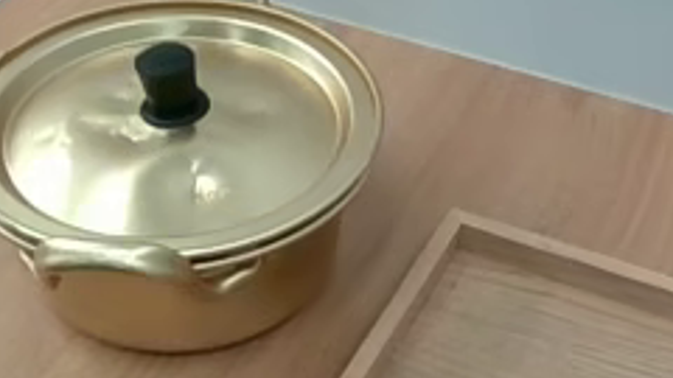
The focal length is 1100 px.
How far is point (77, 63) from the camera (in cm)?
46.8
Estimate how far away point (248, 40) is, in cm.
48.3
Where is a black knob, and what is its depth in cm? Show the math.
Location: (178, 99)
Edge pixels: (167, 42), (178, 128)
Size in pixels = sqrt((178 - 167)^2 + (128 - 42)^2) = 87 px
True size ≈ 3.3 cm
Depth = focal length * true size / size in pixels = 1100 * 3.3 / 87 = 41.7 cm
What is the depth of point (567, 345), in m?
0.444
